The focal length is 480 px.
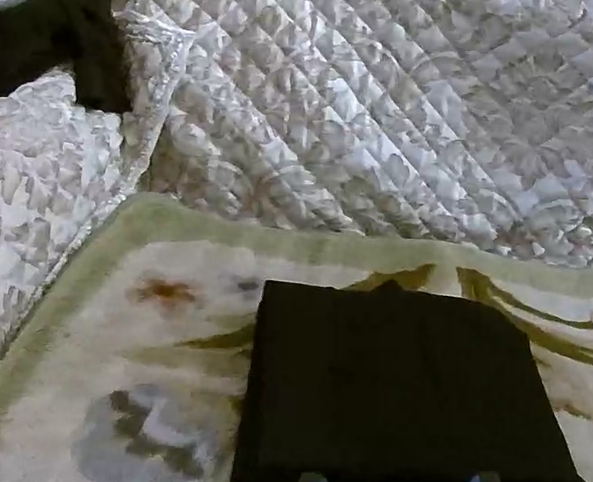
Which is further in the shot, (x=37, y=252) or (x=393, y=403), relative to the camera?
(x=37, y=252)

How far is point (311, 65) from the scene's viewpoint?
1.795 feet

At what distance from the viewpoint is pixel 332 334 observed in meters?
0.33

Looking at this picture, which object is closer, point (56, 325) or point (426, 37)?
point (56, 325)

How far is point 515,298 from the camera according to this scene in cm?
45.7

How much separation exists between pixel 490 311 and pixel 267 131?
33.2 cm

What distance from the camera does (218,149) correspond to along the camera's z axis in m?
0.57

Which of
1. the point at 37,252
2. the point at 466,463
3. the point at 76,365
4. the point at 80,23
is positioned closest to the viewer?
the point at 466,463

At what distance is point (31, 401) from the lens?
281mm

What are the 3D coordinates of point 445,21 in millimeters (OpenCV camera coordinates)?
(161, -275, 523)

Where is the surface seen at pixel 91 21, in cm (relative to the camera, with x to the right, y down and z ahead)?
(-25.3, -27.4, 50.2)

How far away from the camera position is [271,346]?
31.6 cm

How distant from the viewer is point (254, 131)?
1.831 ft

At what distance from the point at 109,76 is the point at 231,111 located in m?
0.16

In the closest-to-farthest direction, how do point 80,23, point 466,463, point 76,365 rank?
point 466,463 → point 76,365 → point 80,23

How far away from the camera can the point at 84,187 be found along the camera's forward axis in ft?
1.54

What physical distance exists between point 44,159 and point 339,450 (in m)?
0.37

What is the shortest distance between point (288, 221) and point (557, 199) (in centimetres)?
33.5

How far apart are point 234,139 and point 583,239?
1.525 ft

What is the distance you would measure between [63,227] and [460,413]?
1.265ft

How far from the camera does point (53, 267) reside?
1.342 feet

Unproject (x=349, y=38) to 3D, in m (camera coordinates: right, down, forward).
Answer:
(0.052, -0.247, 0.546)

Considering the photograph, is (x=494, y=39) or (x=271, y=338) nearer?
(x=271, y=338)
